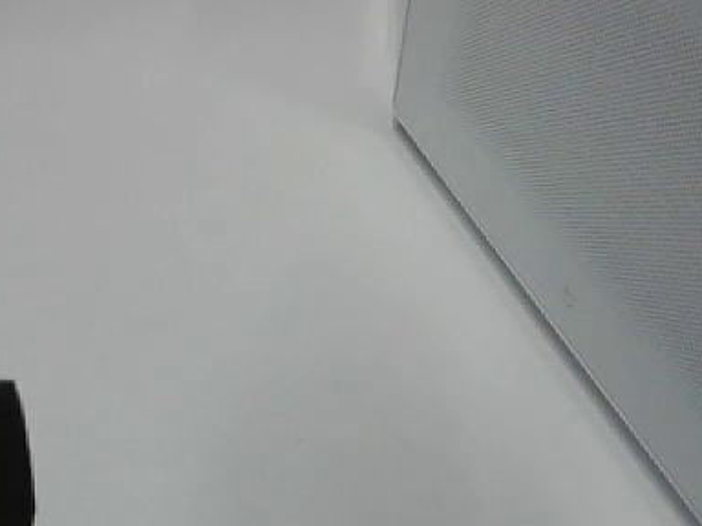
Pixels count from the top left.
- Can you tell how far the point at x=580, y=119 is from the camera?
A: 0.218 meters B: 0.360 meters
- B: 0.360 meters
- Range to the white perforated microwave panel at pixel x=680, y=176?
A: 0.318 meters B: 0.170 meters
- A: 0.318 meters
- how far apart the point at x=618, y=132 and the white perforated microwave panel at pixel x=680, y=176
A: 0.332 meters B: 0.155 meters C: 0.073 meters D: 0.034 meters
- D: 0.034 meters
